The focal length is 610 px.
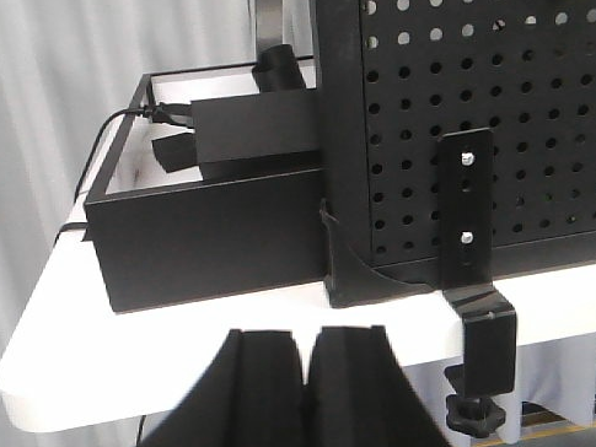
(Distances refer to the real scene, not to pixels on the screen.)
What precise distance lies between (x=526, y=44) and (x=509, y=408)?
1161 millimetres

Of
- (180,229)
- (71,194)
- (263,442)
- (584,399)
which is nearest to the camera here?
(263,442)

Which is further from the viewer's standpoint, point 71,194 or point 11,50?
point 71,194

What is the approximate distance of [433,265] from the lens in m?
0.342

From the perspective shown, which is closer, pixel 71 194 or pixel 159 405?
pixel 159 405

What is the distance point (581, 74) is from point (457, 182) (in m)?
0.082

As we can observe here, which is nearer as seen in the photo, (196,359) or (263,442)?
(263,442)

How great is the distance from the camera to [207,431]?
80mm

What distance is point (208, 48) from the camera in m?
0.999

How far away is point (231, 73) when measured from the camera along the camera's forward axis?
75.8 centimetres

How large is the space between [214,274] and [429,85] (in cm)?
16.3

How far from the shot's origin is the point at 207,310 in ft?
1.181

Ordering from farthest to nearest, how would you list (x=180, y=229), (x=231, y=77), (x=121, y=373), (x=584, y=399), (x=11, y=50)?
(x=584, y=399) → (x=11, y=50) → (x=231, y=77) → (x=180, y=229) → (x=121, y=373)

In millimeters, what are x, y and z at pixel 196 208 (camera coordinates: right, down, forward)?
(-58, -9, 343)

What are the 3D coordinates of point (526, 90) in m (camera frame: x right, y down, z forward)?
(0.117, -0.069, 0.311)

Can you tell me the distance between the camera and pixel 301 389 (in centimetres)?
9.3

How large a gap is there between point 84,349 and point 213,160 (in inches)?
4.95

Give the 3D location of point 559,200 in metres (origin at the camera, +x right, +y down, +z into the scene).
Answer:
(0.146, -0.013, 0.338)

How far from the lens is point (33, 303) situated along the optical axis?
38.5 cm

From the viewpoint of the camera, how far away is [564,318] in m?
0.339

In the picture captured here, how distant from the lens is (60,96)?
98.8 cm

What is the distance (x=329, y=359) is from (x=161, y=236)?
0.857 ft

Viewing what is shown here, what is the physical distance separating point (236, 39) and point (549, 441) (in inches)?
42.67
